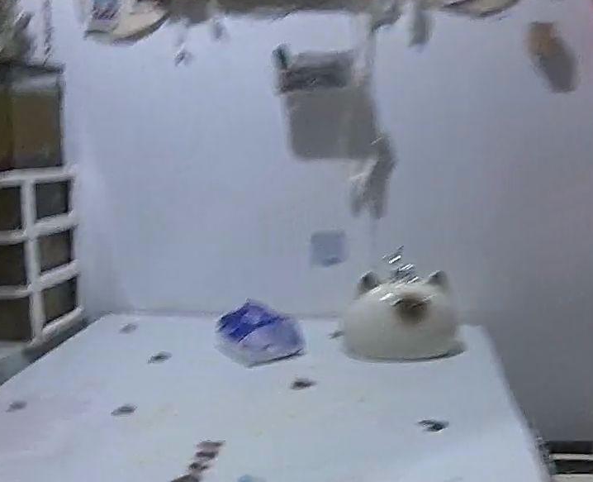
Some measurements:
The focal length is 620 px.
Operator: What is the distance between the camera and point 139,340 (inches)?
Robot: It's about 38.8 inches away.
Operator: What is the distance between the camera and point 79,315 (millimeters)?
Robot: About 1116 millimeters.
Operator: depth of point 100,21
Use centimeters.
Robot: The depth is 107.8 centimeters.
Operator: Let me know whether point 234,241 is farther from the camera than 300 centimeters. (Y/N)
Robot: N
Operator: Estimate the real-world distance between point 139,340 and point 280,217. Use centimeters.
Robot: Around 32.4 centimeters, point to point.
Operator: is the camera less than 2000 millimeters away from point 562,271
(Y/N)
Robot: Y
